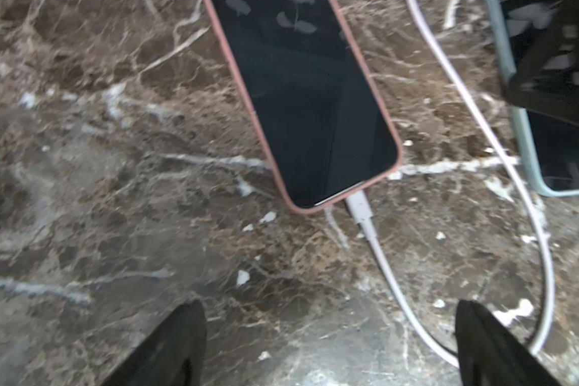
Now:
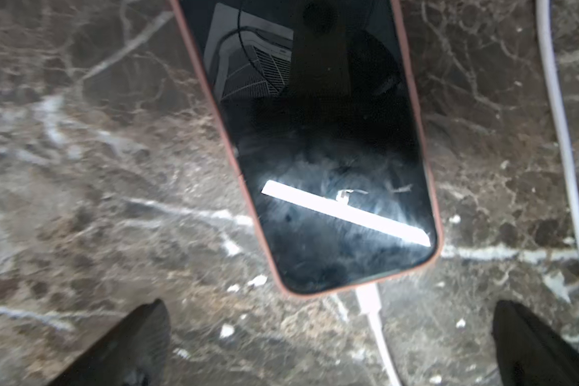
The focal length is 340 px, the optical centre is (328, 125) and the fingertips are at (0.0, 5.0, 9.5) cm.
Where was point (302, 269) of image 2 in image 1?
[305, 183]
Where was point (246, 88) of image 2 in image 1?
[256, 56]
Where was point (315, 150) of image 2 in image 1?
[303, 89]
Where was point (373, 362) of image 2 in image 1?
[379, 291]
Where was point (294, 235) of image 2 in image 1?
[296, 156]
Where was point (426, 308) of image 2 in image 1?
[409, 224]
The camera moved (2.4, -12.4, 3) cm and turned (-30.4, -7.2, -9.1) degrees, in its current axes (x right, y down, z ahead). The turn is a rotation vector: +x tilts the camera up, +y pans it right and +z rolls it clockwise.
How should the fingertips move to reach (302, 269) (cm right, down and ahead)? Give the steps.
Match in image 1: (305, 183)
Lens distortion: small
Corrected for the turn = (305, 183) rotated by (30.4, 7.2, 9.1) degrees = (354, -4)
Parallax in y = -4 - 269 = -273 px
Pixels from centre = -4 - 125 = -129 px
Depth = (focal length * move down - pixels from centre * move ahead) / parallax = (340 * (-12.4) - (-129) * 3) / (-273) = (-4216 - (-387)) / (-273) = -3829 / (-273) = 14.0 cm
Right of the camera: about -1.1 cm
Down from the camera: about 5.5 cm
Offset = (right, down, depth) - fingertips = (-1.1, 5.5, 14.0) - (0.0, 5.0, 9.5) = (-1.1, 0.5, 4.5) cm
Would closing now pinch that exact spot? no
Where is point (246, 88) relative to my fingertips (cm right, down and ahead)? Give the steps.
Match in image 1: (256, 56)
Lens distortion: small
Corrected for the turn = (256, 56) rotated by (30.4, 7.2, 9.1) degrees = (318, -187)
Parallax in y = -187 - 88 = -275 px
Pixels from centre = -187 - 125 = -312 px
Depth = (focal length * move down - pixels from centre * move ahead) / parallax = (340 * (-12.4) - (-312) * 3) / (-275) = (-4216 - (-936)) / (-275) = -3280 / (-275) = 11.9 cm
Right of the camera = (x - centre x) * depth / focal length = (246 - 328) * 11.9 / 340 = -2.9 cm
Down from the camera = (y - centre y) * depth / focal length = (88 - 125) * 11.9 / 340 = -1.3 cm
Offset = (right, down, depth) - fingertips = (-2.9, -1.3, 11.9) - (0.0, 5.0, 9.5) = (-2.9, -6.3, 2.4) cm
Would closing now pinch that exact spot? no
